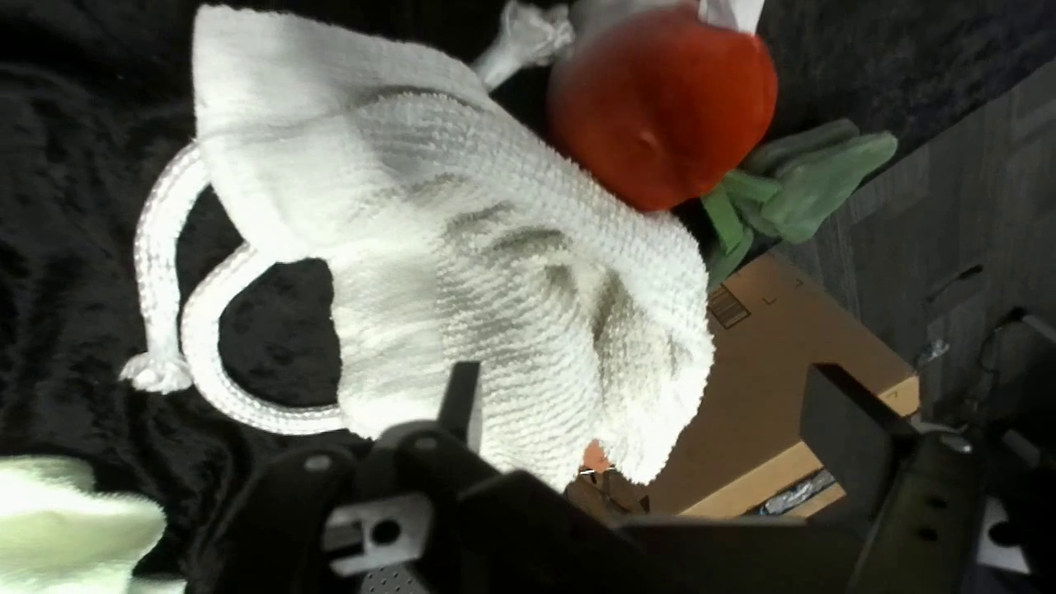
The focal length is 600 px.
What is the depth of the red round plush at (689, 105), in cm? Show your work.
Physical size ≈ 7.6 cm
Edge pixels: (547, 105), (775, 105)
Size in pixels = 775 - 547 = 228 px
Distance from the camera = focal length * physical size / size in pixels = 600 * 7.6 / 228 = 20.0 cm
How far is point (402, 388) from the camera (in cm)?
22.9
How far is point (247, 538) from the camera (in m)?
0.089
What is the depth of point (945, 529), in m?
0.085
